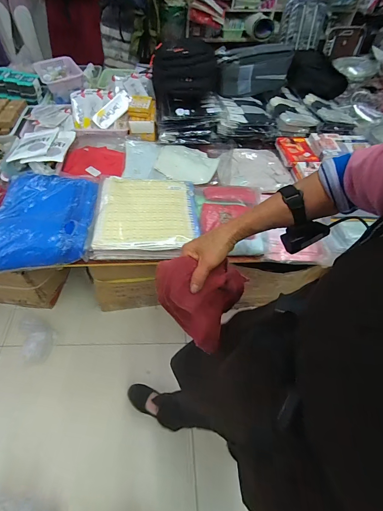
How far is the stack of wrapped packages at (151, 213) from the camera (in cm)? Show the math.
Opposite edges: (93, 223), (199, 223)
Actual span ~ 38.7 cm
Apparent span = 199 - 93 = 106 px
Focal length ~ 270 px
Depth = focal length * actual span / apparent span = 270 * 38.7 / 106 = 98.6 cm
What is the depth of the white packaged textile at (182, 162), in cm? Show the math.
Opposite edges: (156, 158), (215, 172)
Actual span ~ 28.2 cm
Apparent span = sqrt((215 - 156)**2 + (172 - 158)**2) = 61 px
Depth = focal length * actual span / apparent span = 270 * 28.2 / 61 = 124.8 cm
